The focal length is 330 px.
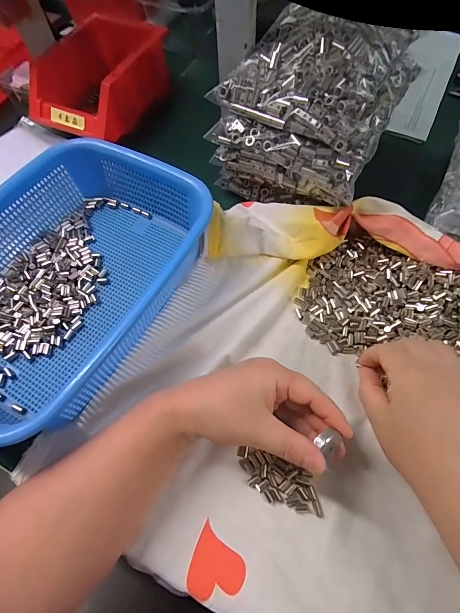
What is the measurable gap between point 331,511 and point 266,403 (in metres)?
0.111

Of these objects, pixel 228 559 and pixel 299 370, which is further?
pixel 299 370

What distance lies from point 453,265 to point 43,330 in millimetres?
408

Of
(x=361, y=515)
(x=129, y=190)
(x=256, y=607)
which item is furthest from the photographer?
(x=129, y=190)

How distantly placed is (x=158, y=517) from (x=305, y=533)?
116 millimetres

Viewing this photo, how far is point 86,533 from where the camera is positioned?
8.54 inches

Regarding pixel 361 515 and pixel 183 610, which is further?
pixel 183 610

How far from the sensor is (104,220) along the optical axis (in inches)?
15.71

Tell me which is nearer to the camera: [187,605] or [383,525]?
[383,525]

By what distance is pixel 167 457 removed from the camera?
0.244 m

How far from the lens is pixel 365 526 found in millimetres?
262

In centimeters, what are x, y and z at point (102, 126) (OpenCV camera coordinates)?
(-16.0, -22.7, 42.2)

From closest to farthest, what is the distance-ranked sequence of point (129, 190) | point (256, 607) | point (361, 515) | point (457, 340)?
1. point (256, 607)
2. point (361, 515)
3. point (457, 340)
4. point (129, 190)

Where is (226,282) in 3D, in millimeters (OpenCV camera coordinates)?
(-4, -26, 360)

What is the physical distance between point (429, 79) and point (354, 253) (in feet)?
1.238

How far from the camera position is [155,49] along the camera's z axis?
451 mm

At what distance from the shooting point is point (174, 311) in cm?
33.6

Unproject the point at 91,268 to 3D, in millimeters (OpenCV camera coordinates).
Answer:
(-151, -42, 365)

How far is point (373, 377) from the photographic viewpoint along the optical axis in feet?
0.920

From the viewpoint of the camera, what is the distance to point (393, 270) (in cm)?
34.4

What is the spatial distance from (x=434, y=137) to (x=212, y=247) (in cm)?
37.0

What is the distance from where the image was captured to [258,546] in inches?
10.16

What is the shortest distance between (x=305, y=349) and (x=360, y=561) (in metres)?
0.171
